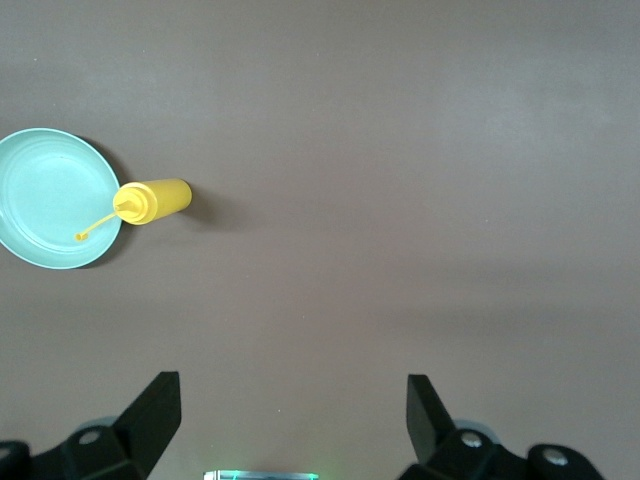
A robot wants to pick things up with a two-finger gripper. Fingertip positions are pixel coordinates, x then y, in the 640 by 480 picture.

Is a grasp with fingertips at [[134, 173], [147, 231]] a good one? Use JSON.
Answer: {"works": true}

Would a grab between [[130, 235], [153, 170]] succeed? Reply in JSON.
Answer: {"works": true}

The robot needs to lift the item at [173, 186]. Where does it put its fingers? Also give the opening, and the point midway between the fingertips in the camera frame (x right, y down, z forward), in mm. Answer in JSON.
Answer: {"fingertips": [[130, 173], [149, 232]], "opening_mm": 68, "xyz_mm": [-206, -44, 435]}

